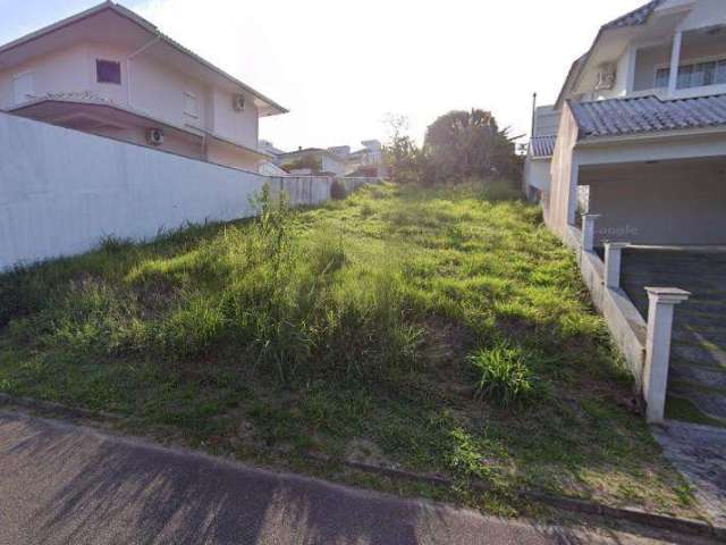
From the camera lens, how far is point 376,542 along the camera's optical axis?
6.55 feet

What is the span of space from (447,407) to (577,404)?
3.88ft

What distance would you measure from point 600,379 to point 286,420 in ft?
10.1

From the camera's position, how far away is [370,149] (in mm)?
43875

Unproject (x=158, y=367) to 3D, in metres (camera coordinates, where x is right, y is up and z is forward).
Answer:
(-2.10, -0.97, 3.69)

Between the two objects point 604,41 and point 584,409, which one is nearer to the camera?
point 584,409

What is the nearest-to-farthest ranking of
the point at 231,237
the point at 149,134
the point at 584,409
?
the point at 584,409 < the point at 231,237 < the point at 149,134

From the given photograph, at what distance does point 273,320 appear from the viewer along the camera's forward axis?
3.94m

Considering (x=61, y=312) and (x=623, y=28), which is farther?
(x=623, y=28)

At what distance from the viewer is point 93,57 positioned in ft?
37.9

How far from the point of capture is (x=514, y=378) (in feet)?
10.7

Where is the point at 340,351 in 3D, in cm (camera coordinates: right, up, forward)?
(-23, -80, 367)

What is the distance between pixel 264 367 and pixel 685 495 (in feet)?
11.1

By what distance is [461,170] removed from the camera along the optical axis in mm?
17969

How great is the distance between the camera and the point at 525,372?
3.34 meters

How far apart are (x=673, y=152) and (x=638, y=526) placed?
6.54 metres

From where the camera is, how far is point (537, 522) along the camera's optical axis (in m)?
2.17

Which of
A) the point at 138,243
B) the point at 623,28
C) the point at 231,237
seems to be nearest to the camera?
the point at 231,237

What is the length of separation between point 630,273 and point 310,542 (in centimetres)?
654

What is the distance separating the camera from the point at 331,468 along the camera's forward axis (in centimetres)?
256

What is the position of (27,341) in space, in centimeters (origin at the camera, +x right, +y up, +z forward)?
(-405, -83, 435)

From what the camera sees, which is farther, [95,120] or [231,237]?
[95,120]

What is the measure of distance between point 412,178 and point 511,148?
5003 millimetres
